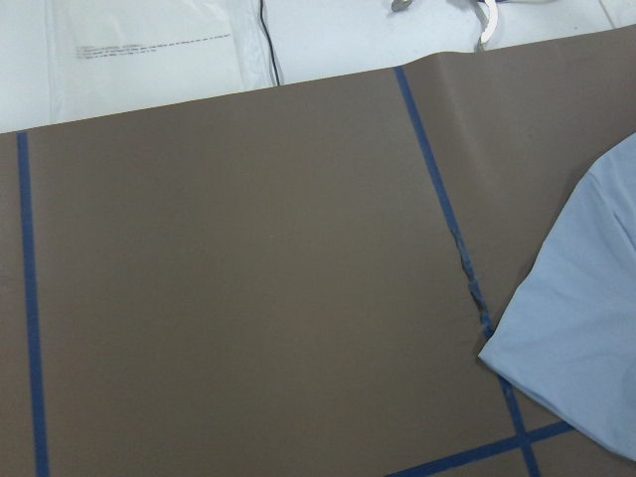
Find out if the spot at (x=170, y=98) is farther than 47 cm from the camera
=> yes
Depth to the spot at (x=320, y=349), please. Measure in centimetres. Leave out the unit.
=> 42.2
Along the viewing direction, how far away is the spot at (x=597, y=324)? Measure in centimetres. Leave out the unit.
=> 45.0
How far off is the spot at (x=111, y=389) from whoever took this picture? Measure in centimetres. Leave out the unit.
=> 39.7
